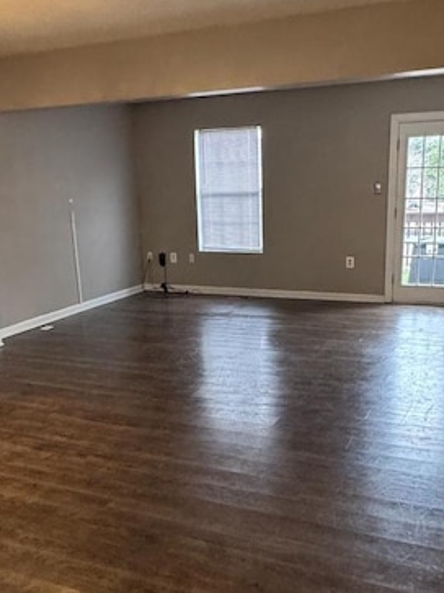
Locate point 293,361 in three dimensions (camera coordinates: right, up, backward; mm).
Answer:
(603, -568, -4905)

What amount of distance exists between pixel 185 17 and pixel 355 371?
276 cm

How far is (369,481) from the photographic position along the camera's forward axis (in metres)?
2.94

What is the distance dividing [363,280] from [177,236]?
2.56 m

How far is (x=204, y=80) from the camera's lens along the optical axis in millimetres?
4200

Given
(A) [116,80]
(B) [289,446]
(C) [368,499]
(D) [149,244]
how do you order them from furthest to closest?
(D) [149,244]
(A) [116,80]
(B) [289,446]
(C) [368,499]

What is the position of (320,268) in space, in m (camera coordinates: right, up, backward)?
(1.22, 0.31, -7.23)

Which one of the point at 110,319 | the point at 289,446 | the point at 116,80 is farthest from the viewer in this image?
the point at 110,319

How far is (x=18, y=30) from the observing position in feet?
13.6

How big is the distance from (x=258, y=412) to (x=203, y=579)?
1.68m

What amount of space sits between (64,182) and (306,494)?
505 centimetres

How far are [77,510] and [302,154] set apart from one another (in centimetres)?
532

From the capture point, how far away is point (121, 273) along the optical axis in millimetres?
7855

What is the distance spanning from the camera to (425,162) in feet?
21.4

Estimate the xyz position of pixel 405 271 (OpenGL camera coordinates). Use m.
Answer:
(2.13, 0.25, -6.81)

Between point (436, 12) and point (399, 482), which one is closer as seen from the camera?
point (399, 482)

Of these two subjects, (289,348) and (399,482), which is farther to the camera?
(289,348)

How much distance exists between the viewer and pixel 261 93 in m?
7.12

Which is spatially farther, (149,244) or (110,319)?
(149,244)

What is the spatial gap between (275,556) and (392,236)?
16.5ft

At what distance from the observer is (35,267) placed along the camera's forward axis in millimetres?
6456

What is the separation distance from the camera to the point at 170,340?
5.73 metres

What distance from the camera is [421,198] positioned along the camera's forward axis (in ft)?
21.7
